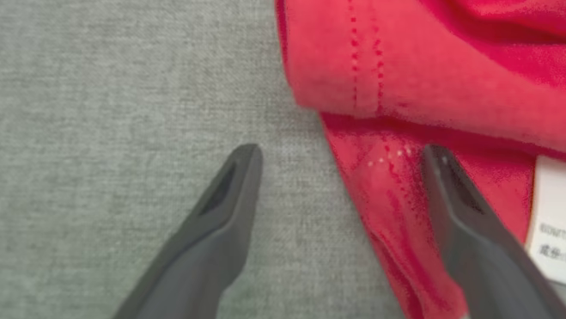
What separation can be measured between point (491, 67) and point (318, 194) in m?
0.054

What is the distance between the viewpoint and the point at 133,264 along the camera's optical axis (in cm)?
11.0

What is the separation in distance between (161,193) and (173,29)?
49mm

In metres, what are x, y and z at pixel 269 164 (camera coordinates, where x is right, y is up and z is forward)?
(-0.003, -0.001, 0.114)

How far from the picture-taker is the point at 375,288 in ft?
0.345

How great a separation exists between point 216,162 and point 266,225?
2.2 centimetres

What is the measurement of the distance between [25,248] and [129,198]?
0.026 metres

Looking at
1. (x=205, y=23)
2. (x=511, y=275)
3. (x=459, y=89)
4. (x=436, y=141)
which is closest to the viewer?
(x=511, y=275)

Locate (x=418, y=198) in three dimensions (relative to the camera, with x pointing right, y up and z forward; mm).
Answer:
(34, -10, 103)

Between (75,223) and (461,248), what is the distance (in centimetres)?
9.2

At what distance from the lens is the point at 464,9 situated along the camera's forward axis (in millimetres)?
92

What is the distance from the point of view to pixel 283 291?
0.107 metres

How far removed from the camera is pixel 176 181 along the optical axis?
0.377 feet

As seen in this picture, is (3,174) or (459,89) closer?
(459,89)

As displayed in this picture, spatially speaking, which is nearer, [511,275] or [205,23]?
[511,275]

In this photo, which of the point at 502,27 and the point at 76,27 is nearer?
the point at 502,27

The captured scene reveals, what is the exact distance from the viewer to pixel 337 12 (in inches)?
3.14

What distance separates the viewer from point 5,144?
12.1cm

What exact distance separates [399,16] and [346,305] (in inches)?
2.74

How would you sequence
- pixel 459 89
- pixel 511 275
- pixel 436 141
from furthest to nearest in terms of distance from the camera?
pixel 436 141, pixel 459 89, pixel 511 275

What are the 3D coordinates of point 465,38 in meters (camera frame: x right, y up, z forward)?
(0.046, 0.030, 0.098)

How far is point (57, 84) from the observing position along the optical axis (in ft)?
0.410

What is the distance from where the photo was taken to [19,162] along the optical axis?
119mm
